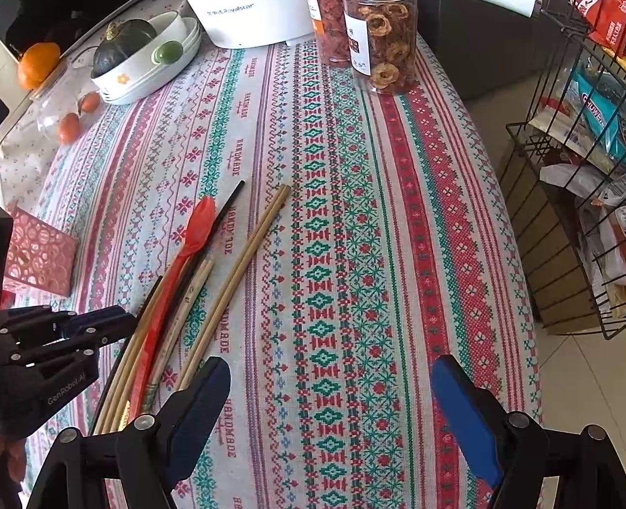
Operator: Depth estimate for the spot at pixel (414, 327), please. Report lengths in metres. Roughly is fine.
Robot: 0.17 metres
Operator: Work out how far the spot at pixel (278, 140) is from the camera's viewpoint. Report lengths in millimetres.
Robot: 247 millimetres
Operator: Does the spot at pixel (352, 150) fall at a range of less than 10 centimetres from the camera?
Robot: no
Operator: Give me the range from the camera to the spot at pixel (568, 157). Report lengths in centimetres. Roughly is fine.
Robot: 24 centimetres
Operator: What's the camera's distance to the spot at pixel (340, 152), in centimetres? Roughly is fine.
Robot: 23 centimetres
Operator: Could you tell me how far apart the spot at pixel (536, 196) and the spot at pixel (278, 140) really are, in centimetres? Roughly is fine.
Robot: 32 centimetres
